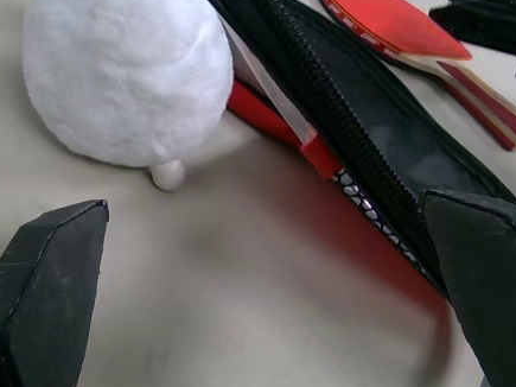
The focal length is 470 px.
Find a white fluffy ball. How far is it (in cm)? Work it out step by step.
Location: (128, 58)
Edge pixels: (23, 27), (231, 62)
Apparent span = √((231 - 23)² + (62 - 27)²) = 211 px
Actual span ≈ 6.2 cm
Distance from the camera = focal length × actual span / apparent span = 470 × 6.2 / 211 = 13.8 cm
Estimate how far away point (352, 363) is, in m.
0.139
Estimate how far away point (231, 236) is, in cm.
15.6
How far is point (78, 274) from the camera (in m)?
0.085
